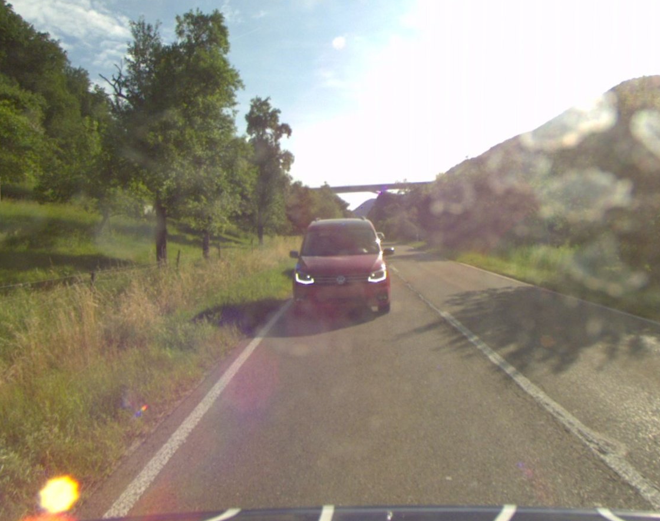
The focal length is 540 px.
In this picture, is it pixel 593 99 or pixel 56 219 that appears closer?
pixel 593 99

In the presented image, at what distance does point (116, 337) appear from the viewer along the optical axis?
26.3 feet

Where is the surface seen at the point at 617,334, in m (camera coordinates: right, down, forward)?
(4.27, 1.09, 8.02)

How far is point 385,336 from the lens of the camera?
8.31m

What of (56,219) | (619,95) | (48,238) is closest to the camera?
(619,95)

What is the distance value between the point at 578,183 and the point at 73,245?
58.3 ft

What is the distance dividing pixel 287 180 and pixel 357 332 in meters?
27.0

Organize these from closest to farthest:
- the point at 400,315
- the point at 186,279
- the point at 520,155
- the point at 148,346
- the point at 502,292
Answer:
the point at 148,346 < the point at 400,315 < the point at 502,292 < the point at 186,279 < the point at 520,155

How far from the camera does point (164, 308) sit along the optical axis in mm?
9857

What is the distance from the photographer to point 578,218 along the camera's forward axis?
597 inches

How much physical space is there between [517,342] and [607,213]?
8.49 metres

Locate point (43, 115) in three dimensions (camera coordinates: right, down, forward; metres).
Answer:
(-18.26, -9.27, 33.78)

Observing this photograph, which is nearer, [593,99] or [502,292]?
[502,292]

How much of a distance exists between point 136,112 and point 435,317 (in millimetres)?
9726

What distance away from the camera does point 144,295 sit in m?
12.3

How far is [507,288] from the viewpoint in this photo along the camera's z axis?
45.5ft

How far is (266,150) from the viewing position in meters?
34.1

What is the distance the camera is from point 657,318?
8822 millimetres

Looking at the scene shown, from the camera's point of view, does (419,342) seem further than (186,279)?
No

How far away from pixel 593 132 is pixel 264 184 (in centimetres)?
2390

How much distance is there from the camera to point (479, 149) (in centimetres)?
3566

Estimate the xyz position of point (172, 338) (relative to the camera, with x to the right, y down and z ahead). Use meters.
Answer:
(-2.37, 1.17, 8.11)

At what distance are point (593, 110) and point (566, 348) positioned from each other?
11439 millimetres
